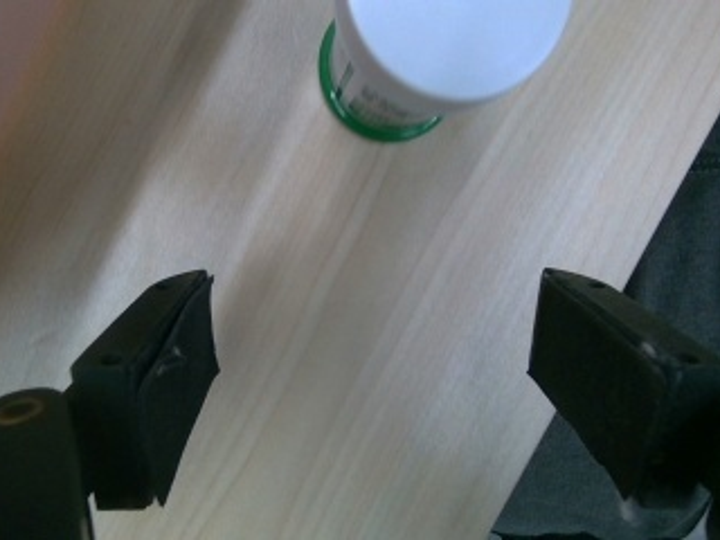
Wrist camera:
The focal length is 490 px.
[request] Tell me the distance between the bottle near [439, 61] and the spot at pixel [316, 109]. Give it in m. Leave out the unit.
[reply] 0.058
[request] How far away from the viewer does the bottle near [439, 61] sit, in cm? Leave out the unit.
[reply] 8.4
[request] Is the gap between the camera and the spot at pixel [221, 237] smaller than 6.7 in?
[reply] Yes.
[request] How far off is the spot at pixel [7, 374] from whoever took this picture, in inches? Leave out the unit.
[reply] 5.0
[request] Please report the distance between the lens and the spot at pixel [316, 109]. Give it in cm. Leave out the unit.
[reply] 13.5
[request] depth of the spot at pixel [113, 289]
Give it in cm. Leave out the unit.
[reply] 13.0
